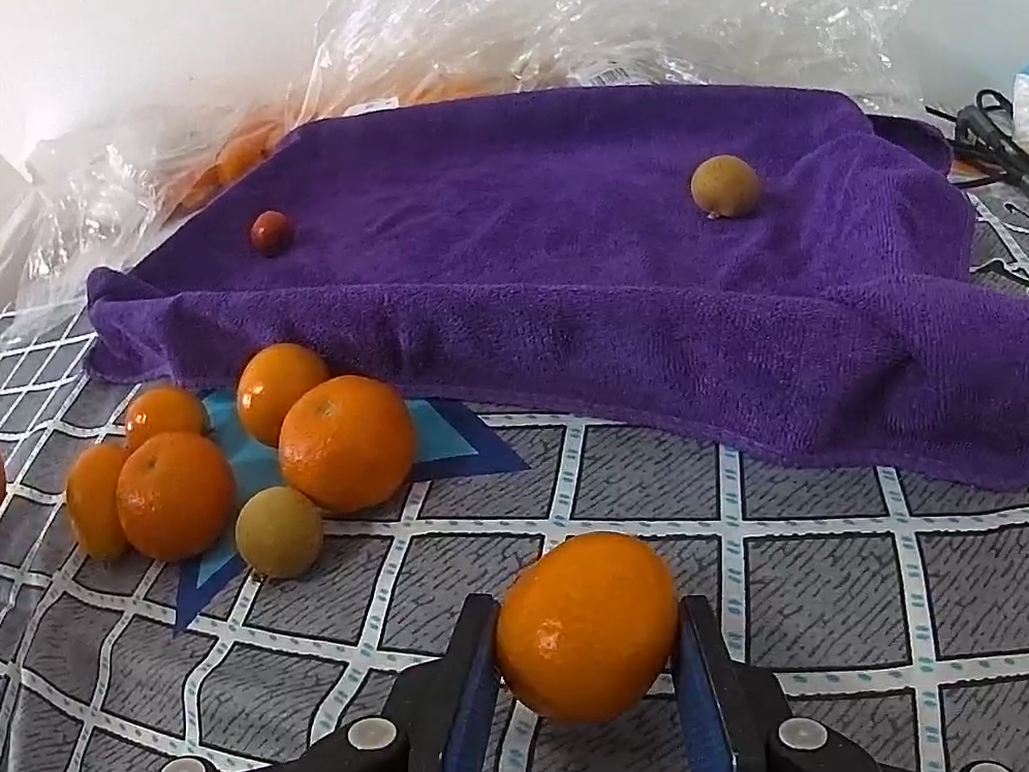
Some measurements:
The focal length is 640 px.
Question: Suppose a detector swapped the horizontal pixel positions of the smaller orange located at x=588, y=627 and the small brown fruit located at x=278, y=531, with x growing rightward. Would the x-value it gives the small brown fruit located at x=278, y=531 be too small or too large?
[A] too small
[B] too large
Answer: B

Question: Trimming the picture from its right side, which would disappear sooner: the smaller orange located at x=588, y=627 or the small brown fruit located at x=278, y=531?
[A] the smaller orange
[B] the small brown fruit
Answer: A

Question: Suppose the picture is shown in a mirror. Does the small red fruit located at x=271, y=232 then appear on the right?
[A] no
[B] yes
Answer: B

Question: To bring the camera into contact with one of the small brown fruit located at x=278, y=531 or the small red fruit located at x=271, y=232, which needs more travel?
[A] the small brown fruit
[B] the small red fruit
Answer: B

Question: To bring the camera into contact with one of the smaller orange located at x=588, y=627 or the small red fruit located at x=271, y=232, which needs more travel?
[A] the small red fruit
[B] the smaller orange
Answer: A

